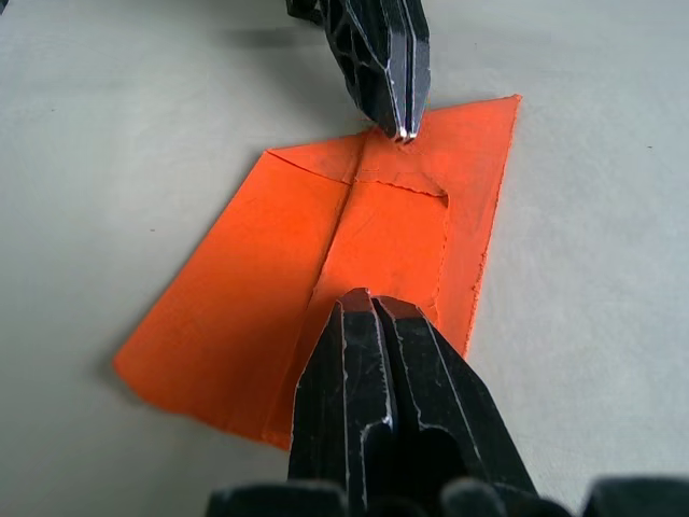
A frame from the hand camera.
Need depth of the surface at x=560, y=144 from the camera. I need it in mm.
154 mm
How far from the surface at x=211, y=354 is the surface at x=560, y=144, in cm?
14.0 cm
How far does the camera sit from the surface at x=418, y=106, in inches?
4.7 in
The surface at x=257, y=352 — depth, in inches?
3.9 in
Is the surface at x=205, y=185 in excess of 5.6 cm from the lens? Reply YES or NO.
YES
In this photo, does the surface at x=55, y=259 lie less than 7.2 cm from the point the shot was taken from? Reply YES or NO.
NO
